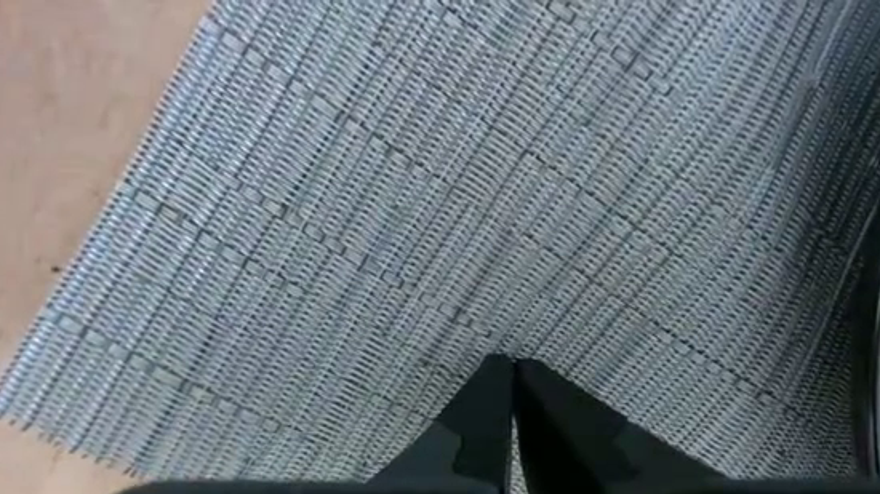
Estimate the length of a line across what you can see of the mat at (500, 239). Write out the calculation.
Physical size ~ 14.4 cm
Endpoints: (90, 239), (876, 239)
Apparent size = 876 - 90 = 786 px
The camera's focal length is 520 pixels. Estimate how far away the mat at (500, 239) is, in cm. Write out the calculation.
Depth = focal length * physical size / apparent size = 520 * 14.4 / 786 = 9.5 cm
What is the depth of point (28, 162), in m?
0.075
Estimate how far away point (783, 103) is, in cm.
9.5
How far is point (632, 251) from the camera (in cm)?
9.7
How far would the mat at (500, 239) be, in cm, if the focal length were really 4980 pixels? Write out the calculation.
Depth = focal length * physical size / apparent size = 4980 * 14.4 / 786 = 91.2 cm
